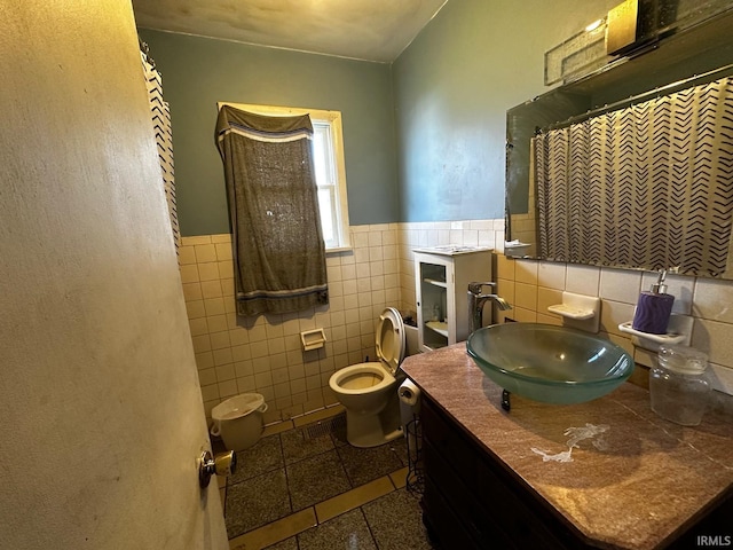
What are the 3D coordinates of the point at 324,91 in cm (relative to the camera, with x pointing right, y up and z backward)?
(-28, 125, -198)

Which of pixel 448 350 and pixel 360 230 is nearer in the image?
pixel 448 350

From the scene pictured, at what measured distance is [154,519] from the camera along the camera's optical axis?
17.8 inches

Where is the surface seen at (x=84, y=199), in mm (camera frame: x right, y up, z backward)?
(-370, 98, -380)

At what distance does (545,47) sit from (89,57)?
4.55 feet

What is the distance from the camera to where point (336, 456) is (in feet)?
5.78

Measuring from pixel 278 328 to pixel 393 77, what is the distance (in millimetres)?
1987

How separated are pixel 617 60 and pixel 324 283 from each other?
5.77 ft

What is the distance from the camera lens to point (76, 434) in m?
0.32

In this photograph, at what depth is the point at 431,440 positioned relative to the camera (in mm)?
1075

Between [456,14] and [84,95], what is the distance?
1.73m

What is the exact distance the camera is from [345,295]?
222 centimetres

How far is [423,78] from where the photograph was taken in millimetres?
1788

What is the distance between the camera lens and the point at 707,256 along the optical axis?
77 cm

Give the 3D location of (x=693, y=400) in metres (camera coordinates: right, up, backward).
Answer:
(0.85, -0.33, -0.75)

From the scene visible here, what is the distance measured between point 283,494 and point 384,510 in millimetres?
544

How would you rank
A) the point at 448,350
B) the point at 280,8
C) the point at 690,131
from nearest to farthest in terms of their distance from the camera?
1. the point at 690,131
2. the point at 448,350
3. the point at 280,8

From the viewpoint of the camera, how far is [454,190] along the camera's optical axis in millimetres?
1668

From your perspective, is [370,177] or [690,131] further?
[370,177]

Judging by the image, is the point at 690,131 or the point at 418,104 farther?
the point at 418,104

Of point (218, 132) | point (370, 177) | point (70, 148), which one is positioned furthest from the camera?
point (370, 177)

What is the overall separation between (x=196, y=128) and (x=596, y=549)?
236cm

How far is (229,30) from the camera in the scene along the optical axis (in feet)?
5.46
